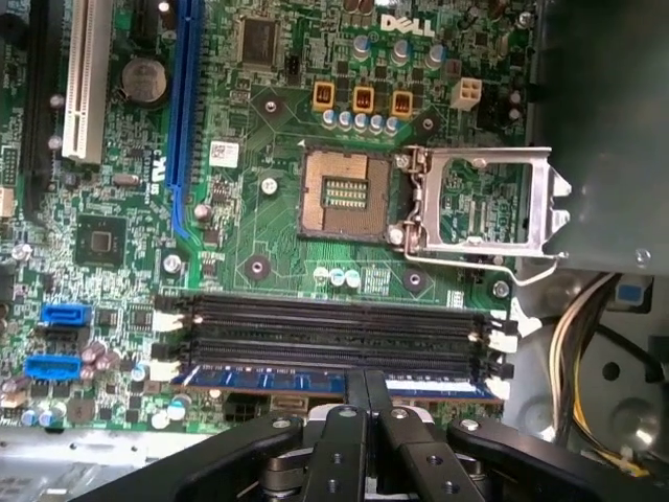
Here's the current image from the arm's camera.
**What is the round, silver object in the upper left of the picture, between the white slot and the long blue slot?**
It is a coin cell battery.

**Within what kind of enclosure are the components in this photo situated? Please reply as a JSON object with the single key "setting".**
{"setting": "inside an open computer case"}

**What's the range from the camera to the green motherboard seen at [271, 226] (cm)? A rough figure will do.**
19

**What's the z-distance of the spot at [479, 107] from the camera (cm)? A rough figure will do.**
20

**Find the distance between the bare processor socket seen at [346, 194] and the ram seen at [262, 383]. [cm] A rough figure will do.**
9

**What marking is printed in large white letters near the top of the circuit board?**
The marking reads "DELL".

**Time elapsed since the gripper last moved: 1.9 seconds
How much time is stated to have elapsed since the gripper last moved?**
The stated elapsed time is 1.9 seconds.

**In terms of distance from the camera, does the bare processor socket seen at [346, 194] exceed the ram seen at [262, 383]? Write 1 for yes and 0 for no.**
1

